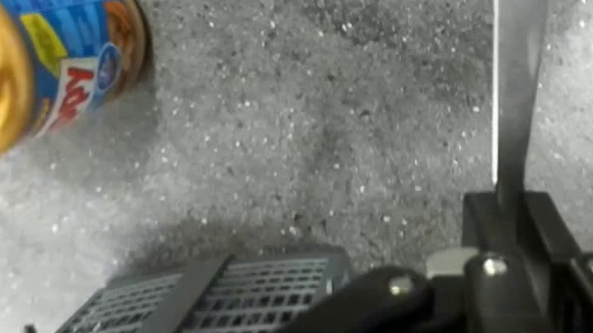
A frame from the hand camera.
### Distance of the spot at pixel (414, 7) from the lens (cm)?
31.0 cm

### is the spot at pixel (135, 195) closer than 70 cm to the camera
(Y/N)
Y

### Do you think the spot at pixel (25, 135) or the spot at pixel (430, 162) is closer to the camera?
the spot at pixel (25, 135)

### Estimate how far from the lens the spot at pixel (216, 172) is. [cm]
36.1 cm

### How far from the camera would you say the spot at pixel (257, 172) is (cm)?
35.6 cm

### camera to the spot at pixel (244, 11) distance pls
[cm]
33.0 cm

